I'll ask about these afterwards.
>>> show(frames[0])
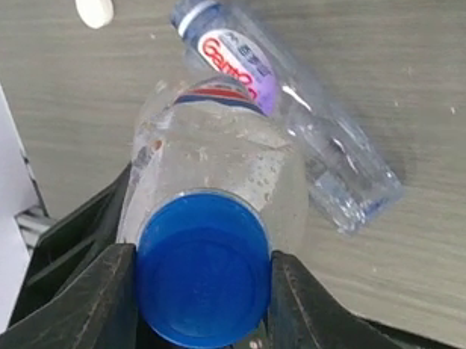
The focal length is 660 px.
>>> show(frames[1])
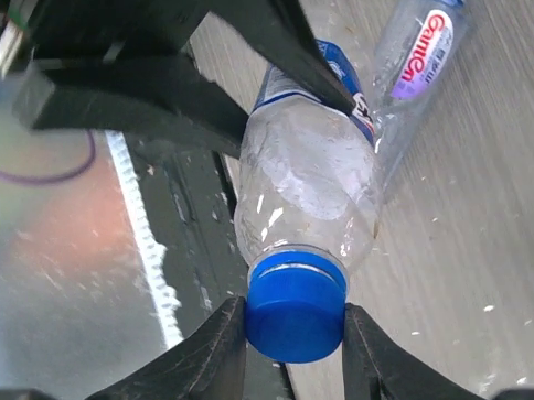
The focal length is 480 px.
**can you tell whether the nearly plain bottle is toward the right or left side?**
right

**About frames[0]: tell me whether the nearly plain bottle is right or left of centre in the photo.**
right

